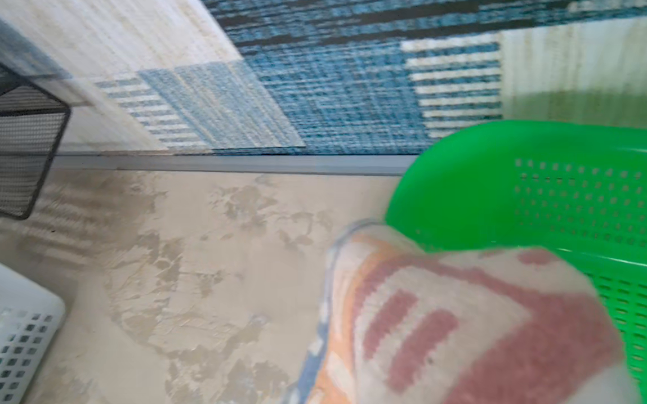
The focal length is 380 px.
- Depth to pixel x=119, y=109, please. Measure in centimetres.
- 48.9 cm
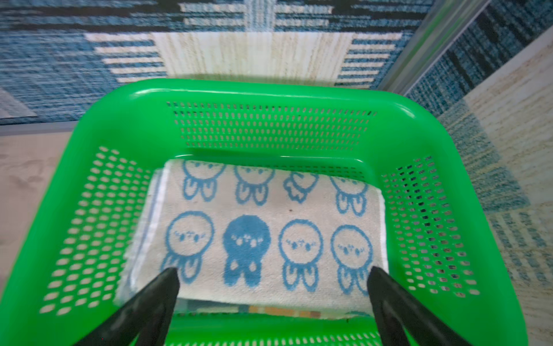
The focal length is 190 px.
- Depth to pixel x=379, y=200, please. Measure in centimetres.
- 23.5 cm
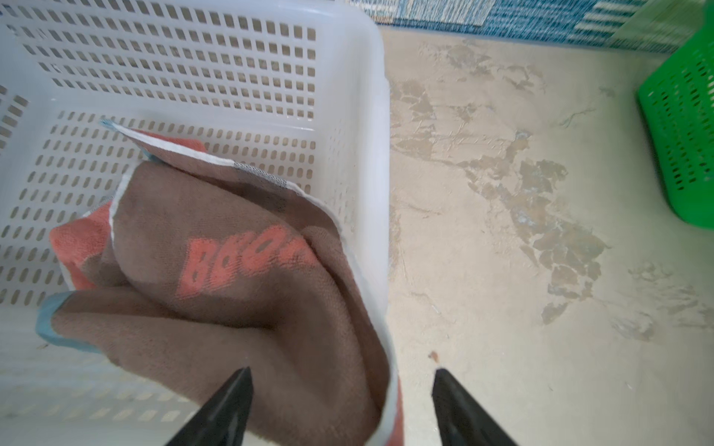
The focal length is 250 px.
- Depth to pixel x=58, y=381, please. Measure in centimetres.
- 12.9 cm
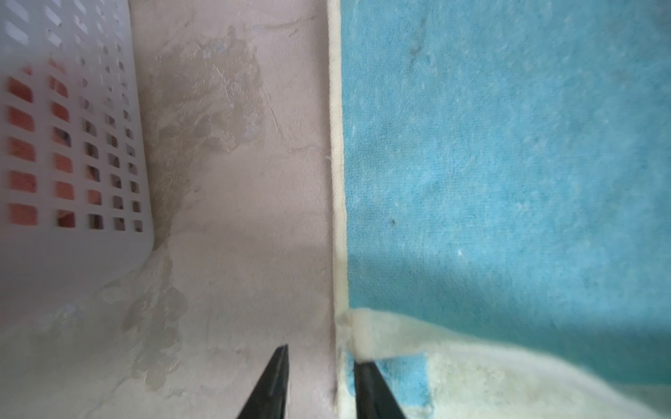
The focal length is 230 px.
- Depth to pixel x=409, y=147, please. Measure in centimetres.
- 12.9 cm
